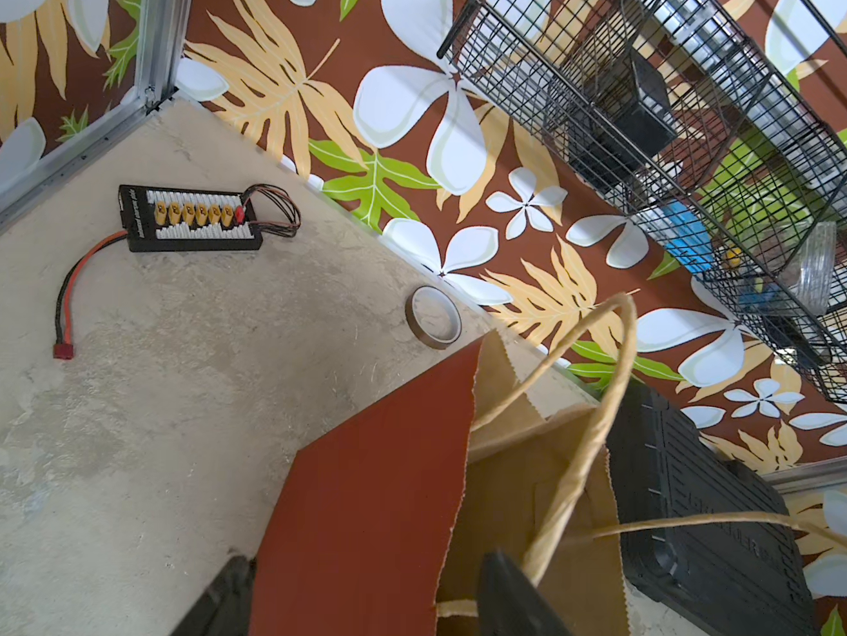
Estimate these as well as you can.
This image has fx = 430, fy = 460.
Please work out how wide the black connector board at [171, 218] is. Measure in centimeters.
6.9 cm
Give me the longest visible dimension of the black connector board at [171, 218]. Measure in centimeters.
13.7 cm
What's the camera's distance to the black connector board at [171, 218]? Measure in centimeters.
45.7 cm
